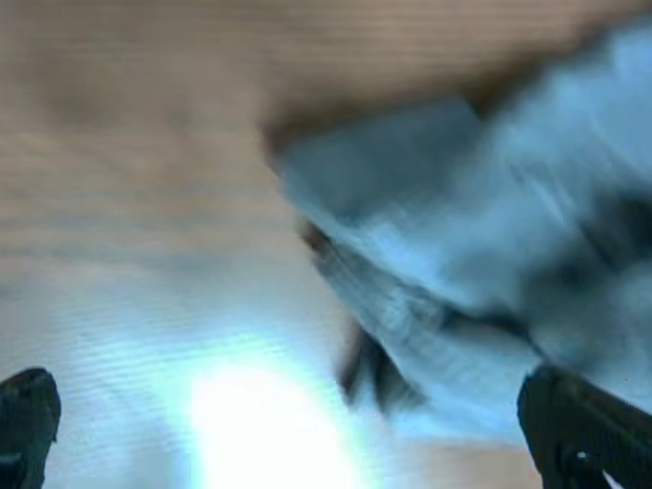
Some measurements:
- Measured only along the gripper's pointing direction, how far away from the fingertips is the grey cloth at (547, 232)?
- approx. 0.17 meters
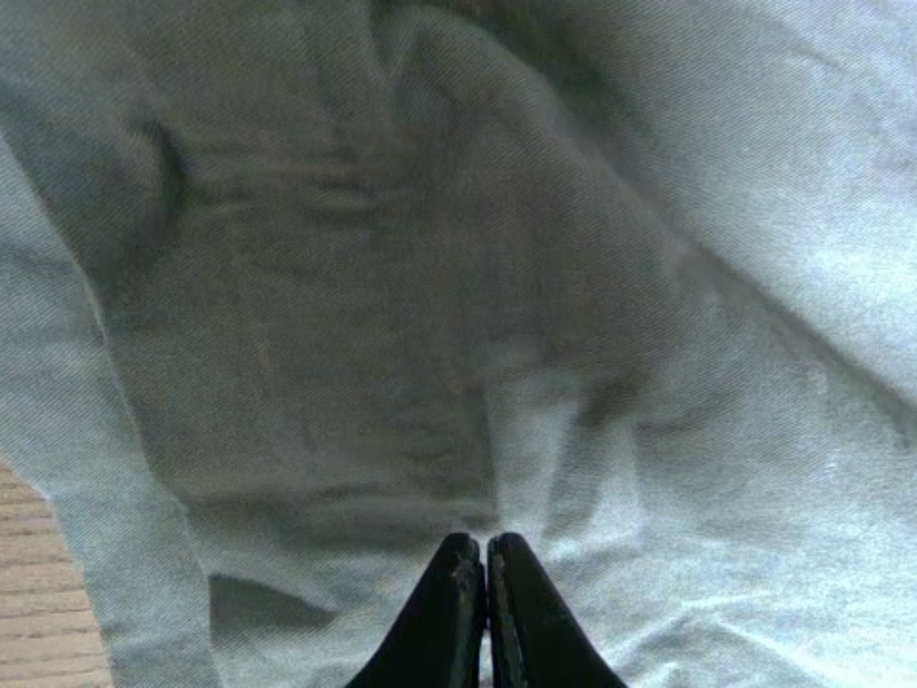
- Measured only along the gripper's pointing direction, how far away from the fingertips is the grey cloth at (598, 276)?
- approx. 0.04 meters
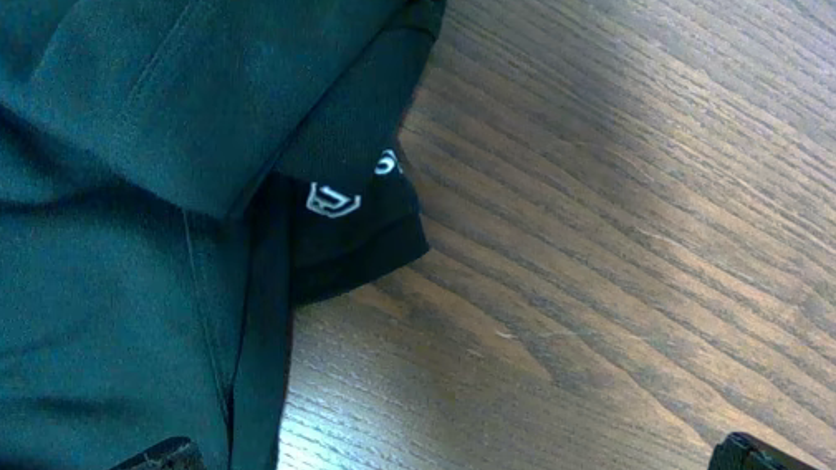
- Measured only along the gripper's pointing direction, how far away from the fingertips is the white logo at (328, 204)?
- approx. 0.10 meters
